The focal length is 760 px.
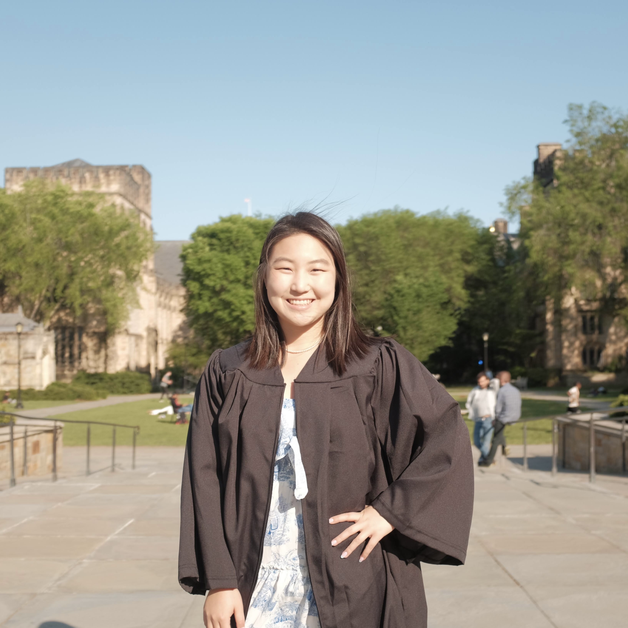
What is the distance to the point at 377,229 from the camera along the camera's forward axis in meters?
51.4

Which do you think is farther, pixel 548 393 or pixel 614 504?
pixel 548 393

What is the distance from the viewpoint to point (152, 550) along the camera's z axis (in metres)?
5.71

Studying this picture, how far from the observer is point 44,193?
4669cm

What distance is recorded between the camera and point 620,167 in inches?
1180

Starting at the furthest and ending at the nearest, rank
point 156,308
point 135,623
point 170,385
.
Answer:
1. point 156,308
2. point 170,385
3. point 135,623

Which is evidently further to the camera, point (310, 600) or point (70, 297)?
point (70, 297)

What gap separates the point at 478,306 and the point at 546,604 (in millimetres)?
52451

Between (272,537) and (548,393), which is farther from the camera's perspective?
(548,393)

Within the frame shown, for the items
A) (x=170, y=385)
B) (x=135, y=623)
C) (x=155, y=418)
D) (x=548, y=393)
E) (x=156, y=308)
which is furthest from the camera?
(x=156, y=308)

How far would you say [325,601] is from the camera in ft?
6.51

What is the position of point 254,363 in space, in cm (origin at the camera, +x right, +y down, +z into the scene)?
(-17, 14, 217)

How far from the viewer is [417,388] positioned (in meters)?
2.06

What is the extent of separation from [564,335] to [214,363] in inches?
2123

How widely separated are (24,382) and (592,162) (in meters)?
31.6

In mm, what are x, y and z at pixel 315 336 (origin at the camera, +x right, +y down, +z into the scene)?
(4, 68, 2266)

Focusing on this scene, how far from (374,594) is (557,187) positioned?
3706cm

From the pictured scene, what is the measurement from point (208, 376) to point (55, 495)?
6773 mm

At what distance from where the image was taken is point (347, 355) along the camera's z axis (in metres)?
2.15

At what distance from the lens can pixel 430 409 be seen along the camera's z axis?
2039mm

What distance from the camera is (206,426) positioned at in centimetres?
213

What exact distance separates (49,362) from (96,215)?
378 inches

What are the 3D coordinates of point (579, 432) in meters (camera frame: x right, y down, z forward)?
(4.31, 1.92, 12.27)
